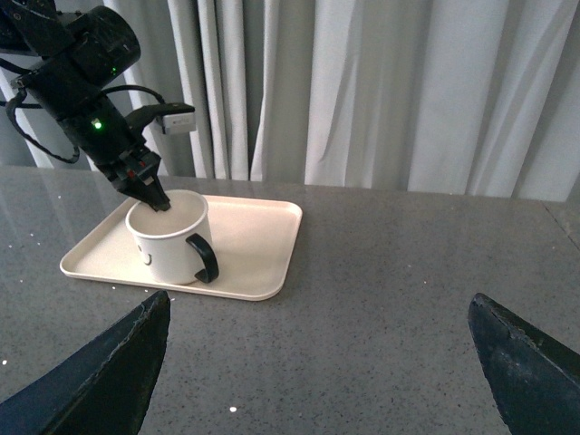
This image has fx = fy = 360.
[request] The mug at (172, 237) must be brought in line with the gripper. Does it move left or right in the image?
[reply] right
[request] Should the robot move its gripper left or right to get away from the handle at (208, 274)?
[reply] right
